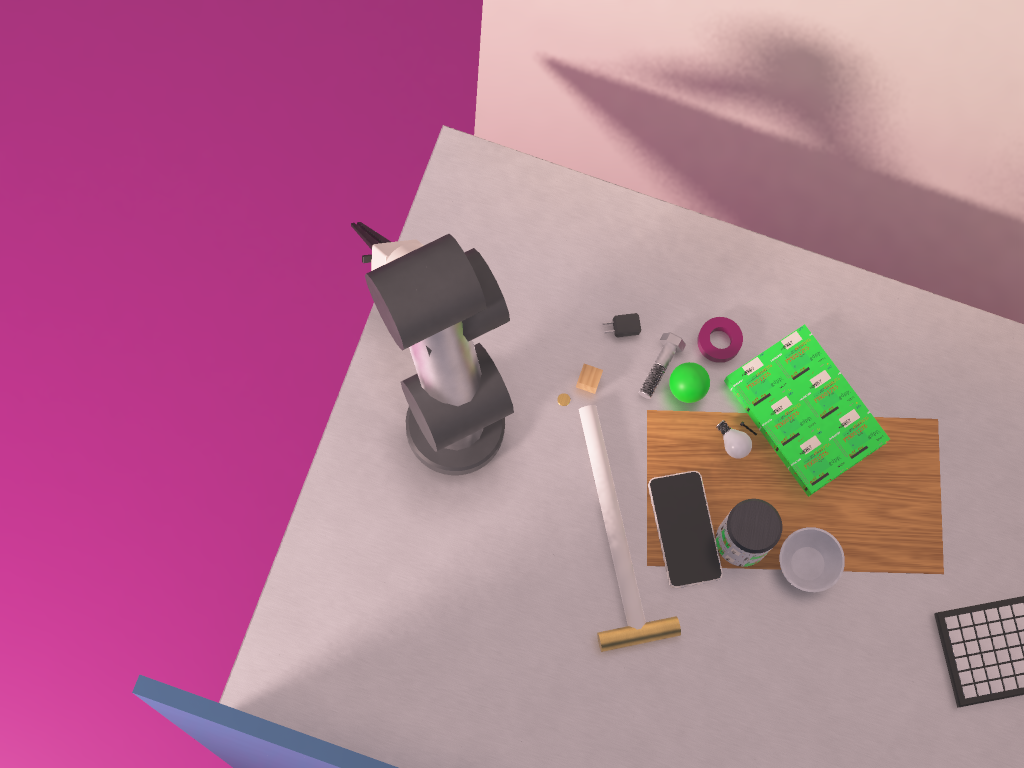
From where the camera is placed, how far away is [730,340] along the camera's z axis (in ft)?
9.05

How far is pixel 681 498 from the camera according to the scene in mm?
2689

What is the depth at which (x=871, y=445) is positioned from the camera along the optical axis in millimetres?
2704

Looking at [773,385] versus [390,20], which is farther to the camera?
[390,20]

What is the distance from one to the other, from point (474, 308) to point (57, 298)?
1309 mm

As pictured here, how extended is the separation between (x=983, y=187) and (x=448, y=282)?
0.97m

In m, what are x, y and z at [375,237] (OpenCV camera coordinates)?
(-0.184, -0.198, 2.633)

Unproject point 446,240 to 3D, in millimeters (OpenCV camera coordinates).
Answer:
(-79, -173, 2355)

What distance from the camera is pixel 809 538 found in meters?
2.68

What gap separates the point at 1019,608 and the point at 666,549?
488 millimetres

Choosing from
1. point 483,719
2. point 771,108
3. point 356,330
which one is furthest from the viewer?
point 356,330

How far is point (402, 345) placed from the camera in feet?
7.72

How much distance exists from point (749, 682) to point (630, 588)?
0.672 feet

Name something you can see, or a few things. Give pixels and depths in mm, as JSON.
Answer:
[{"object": "block", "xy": [589, 378], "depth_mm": 2708}, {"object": "ball", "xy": [689, 382], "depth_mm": 2685}]

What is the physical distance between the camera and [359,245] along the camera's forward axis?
136.90 inches

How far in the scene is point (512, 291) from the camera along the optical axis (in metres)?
2.77

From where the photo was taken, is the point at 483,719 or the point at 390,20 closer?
the point at 483,719

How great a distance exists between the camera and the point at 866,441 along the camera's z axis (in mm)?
2706
